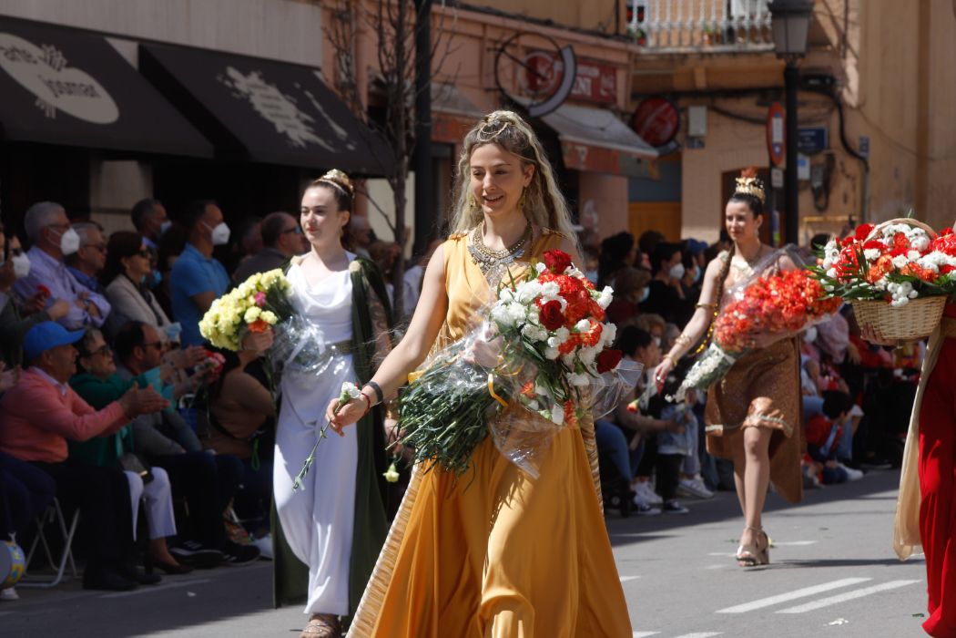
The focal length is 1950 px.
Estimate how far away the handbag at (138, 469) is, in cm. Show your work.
Edges: (122, 455), (149, 481)
Physical size ≈ 21.7 cm
Size in pixels = sqrt((149 - 122)^2 + (481 - 455)^2) = 37 px
Depth = focal length * physical size / size in pixels = 1950 * 21.7 / 37 = 1143.6 cm
